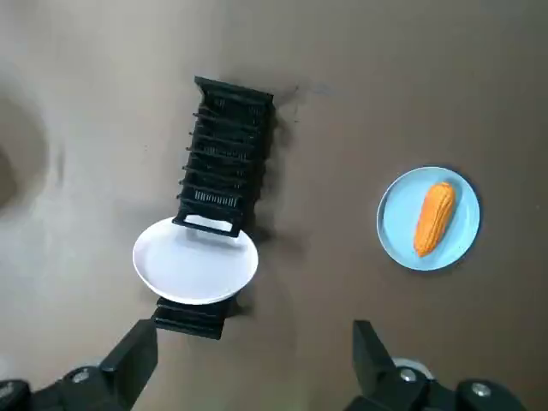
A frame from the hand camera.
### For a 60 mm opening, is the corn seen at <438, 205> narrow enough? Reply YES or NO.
YES

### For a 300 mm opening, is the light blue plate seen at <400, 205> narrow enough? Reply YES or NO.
YES

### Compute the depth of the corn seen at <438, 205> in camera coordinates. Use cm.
54.8

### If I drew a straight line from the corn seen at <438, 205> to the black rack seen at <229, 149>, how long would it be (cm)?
35.9

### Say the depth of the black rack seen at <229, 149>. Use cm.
54.1

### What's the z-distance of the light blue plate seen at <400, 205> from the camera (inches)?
23.3

